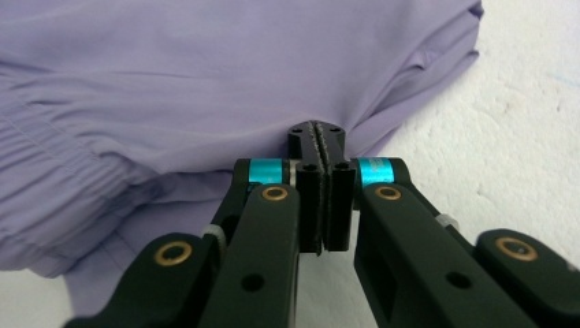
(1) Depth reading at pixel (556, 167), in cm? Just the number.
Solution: 10.9
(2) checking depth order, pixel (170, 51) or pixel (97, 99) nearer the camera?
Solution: pixel (97, 99)
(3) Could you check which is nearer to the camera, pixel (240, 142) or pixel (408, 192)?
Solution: pixel (408, 192)
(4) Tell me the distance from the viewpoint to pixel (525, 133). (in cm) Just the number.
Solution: 11.7
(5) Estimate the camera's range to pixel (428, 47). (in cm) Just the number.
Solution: 10.9
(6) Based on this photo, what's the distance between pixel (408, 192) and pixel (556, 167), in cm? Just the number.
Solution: 7.7
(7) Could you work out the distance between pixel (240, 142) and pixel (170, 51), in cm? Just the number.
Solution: 6.5
